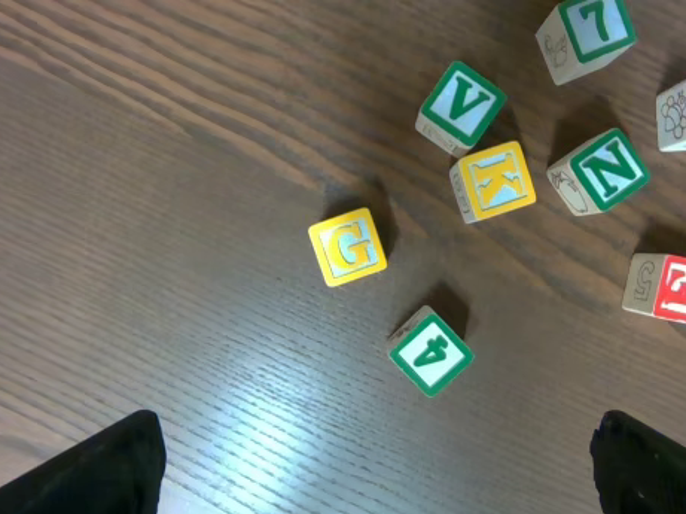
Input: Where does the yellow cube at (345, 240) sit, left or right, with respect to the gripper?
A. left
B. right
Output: A.
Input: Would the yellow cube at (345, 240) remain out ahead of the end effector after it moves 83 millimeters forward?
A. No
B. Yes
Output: B.
